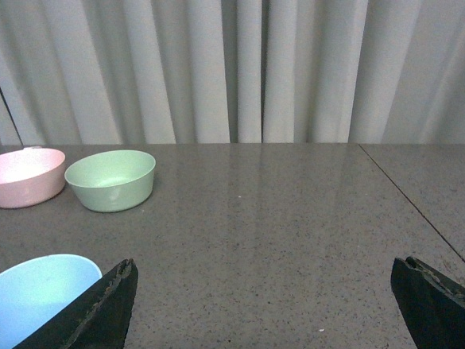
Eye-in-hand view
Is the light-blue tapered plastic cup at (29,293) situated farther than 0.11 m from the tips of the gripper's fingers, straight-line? Yes
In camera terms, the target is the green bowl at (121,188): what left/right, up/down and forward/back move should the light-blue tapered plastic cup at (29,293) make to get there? Right: 0.008 m; up: 0.076 m; forward: 0.165 m
